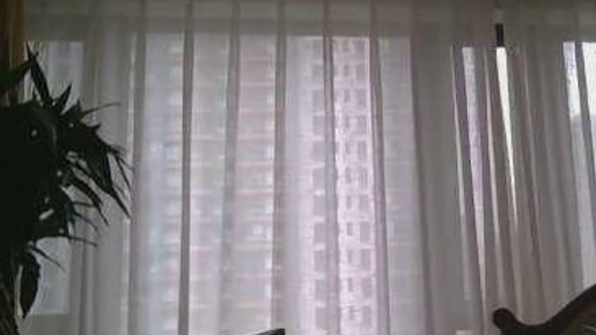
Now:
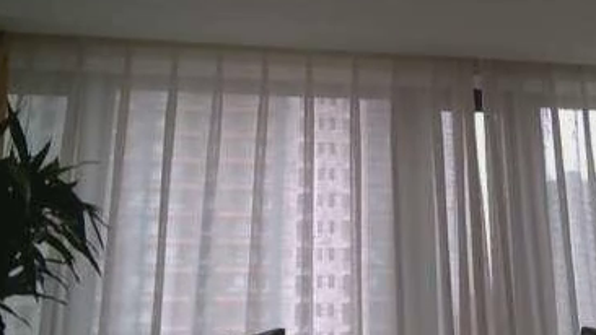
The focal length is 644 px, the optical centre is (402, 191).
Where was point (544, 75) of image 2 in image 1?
[568, 7]
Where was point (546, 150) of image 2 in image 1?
[570, 85]
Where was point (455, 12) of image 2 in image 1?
out of view
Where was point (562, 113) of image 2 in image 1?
[586, 46]
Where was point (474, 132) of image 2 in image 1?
[496, 68]
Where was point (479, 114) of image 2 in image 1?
[501, 50]
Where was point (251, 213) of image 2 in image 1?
[270, 162]
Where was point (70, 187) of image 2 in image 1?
[94, 130]
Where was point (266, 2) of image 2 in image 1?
out of view
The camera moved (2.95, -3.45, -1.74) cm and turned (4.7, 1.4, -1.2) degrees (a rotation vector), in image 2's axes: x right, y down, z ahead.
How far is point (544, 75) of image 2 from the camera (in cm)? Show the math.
In image 1: (568, 7)
Lens distortion: small
Corrected for the turn = (568, 7) rotated by (-4.7, -1.4, 1.2) degrees = (551, 67)
Parallax in y = 67 - 75 = -8 px, too small to triangulate
Depth ≈ 299.0 cm
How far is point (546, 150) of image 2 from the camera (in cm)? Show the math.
In image 1: (570, 85)
Lens distortion: small
Corrected for the turn = (570, 85) rotated by (-4.7, -1.4, 1.2) degrees = (553, 142)
Parallax in y = 142 - 150 = -8 px, too small to triangulate
Depth ≈ 288.8 cm
